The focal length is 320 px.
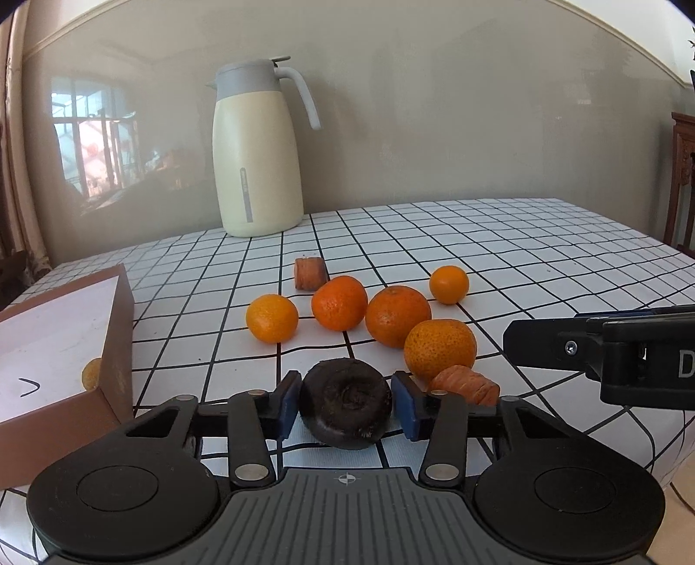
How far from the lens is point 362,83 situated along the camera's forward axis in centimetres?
49.4

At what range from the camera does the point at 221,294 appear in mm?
298

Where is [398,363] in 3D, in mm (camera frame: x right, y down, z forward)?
(30, 38, 192)

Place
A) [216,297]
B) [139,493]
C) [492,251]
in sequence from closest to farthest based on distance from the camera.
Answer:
1. [139,493]
2. [216,297]
3. [492,251]

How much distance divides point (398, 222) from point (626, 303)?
1.080 ft

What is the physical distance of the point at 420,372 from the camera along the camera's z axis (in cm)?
16.2

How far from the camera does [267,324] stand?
20.7 centimetres

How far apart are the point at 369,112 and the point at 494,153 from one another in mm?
277

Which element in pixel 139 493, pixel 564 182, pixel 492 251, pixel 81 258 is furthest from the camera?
pixel 564 182

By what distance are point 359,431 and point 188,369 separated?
0.135 m

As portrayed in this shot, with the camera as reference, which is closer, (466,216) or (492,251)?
(492,251)

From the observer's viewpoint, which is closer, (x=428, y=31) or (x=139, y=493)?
(x=139, y=493)

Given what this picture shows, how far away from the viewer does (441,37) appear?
463 millimetres

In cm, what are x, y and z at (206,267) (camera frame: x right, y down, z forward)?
(-17.2, -4.1, 36.8)

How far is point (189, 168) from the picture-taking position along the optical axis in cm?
51.1

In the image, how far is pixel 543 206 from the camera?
0.552m

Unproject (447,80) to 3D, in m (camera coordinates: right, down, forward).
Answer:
(0.195, -0.429, 0.508)

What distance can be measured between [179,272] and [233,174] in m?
0.158

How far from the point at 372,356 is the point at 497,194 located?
588 mm

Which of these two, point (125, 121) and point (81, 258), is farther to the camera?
point (81, 258)

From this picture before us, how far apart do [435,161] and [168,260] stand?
50.5 centimetres

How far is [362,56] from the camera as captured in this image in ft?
1.541

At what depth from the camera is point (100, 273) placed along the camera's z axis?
0.837ft
